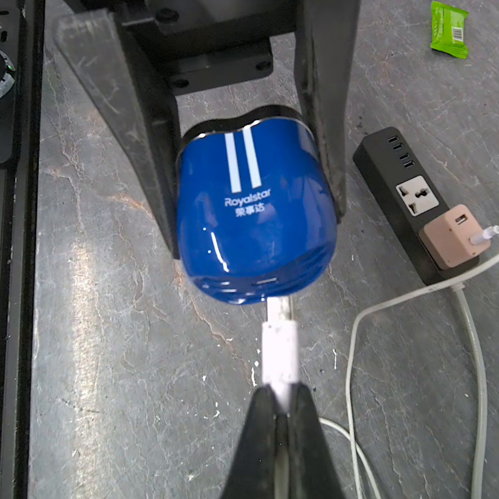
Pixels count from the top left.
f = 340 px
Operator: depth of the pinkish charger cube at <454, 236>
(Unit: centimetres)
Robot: 28.3 centimetres or so.
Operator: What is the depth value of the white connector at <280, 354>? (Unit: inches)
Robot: Maybe 3.6 inches.
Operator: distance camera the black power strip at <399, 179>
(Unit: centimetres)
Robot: About 35.0 centimetres.
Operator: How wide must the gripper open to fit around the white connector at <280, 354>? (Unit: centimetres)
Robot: 1.0 centimetres, roughly.
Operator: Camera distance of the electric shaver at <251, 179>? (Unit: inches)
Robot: Its depth is about 4.2 inches.
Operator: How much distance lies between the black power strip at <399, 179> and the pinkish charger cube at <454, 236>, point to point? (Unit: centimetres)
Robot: The distance is about 8.6 centimetres.
